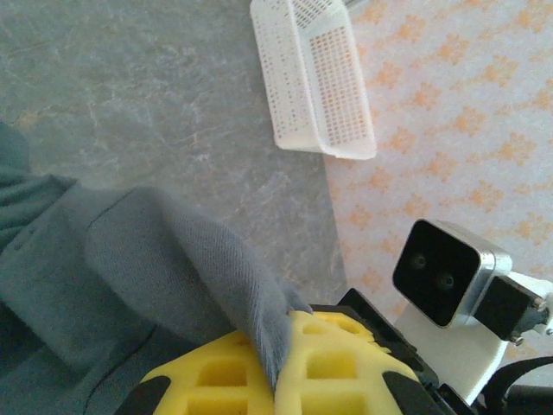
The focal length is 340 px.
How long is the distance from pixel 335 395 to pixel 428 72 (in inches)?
28.94

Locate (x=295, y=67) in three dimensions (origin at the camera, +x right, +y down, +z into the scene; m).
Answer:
(0.037, -0.219, 0.528)

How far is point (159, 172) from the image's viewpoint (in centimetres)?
40.6

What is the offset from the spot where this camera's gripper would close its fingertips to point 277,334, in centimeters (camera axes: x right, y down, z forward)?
(0.0, -0.7, -1.9)

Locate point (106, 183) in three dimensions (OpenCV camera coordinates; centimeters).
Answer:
(-17.2, -2.6, 35.2)

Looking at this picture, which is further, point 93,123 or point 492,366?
point 93,123

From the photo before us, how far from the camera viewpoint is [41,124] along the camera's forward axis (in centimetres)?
31.1

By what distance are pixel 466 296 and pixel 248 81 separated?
51.6 centimetres

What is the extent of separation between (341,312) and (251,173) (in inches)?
15.38

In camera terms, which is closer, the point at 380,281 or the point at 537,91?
the point at 537,91

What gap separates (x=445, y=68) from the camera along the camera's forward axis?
64.3 centimetres

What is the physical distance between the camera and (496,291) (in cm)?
14.3

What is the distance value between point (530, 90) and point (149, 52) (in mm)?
609

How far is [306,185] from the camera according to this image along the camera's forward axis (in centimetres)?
66.9

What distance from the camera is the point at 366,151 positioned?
0.693 metres

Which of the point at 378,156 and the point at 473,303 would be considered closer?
the point at 473,303

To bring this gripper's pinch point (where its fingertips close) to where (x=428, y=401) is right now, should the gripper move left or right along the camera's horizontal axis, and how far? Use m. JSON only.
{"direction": "right", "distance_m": 0.024}

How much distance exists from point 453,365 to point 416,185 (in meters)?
0.576

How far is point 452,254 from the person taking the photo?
15.2 cm

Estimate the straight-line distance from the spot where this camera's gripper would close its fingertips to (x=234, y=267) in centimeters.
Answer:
2.5

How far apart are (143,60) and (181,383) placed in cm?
43.7

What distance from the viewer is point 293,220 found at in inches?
24.12

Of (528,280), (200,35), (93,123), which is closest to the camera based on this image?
(528,280)

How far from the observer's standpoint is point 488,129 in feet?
1.996

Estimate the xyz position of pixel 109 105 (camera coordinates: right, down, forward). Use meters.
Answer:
(-0.178, -0.112, 0.368)

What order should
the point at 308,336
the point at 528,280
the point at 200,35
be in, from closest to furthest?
the point at 308,336, the point at 528,280, the point at 200,35

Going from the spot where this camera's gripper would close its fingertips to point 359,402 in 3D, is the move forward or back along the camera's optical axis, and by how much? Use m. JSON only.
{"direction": "back", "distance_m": 0.036}
